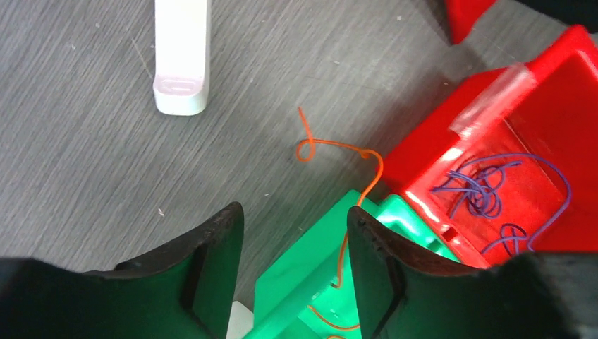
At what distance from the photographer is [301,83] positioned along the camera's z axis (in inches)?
8.30

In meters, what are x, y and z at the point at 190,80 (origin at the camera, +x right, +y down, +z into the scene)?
(-0.065, -0.054, 0.181)

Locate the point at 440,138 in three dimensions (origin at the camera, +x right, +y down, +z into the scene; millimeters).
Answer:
(76, -18, 163)

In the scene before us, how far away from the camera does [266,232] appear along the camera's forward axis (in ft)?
0.74

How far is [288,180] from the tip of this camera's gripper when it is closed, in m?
0.07

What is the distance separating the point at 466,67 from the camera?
22.1 centimetres

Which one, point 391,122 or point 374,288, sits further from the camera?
point 391,122

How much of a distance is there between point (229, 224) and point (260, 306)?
0.246 ft

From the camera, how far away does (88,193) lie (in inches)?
8.16

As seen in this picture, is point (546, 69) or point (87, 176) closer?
point (546, 69)

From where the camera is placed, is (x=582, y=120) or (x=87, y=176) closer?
(x=582, y=120)

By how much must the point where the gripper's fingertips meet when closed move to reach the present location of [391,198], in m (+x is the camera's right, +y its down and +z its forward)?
(0.048, -0.004, 0.001)

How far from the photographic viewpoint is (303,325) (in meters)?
0.23

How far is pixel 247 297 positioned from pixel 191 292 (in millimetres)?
170

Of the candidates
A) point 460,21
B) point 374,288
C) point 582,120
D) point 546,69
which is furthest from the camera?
point 460,21

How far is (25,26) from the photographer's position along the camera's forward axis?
187 millimetres

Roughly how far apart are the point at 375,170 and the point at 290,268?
0.10m

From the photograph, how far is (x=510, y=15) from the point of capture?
218 millimetres

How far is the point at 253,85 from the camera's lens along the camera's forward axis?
8.17 inches

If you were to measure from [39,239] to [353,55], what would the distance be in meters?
0.25

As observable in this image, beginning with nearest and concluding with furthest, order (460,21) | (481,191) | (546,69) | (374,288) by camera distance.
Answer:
1. (374,288)
2. (546,69)
3. (460,21)
4. (481,191)

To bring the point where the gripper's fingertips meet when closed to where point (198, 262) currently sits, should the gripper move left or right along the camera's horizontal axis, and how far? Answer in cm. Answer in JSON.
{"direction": "left", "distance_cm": 2.5}

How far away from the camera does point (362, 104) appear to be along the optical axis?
0.22 meters

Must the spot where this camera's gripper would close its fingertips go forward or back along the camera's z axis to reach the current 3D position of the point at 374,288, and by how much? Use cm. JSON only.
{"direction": "back", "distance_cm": 5.6}

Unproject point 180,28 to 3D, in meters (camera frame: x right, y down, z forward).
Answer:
(-0.070, -0.084, 0.177)

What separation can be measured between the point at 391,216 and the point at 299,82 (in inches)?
4.43
